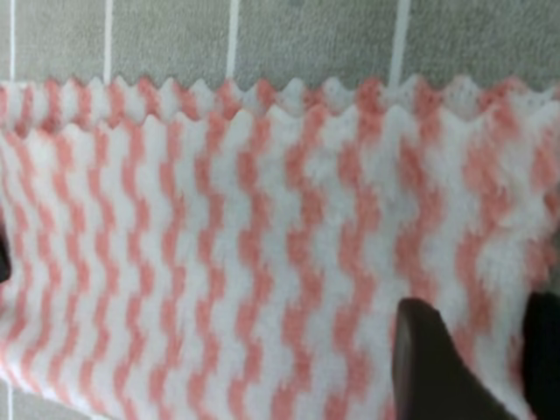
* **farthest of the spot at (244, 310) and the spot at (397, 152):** spot at (244, 310)
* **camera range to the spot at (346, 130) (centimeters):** 13.4
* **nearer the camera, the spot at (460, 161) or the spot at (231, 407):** spot at (460, 161)
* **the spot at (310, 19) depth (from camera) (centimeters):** 13.8
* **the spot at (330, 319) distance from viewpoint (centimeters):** 14.3
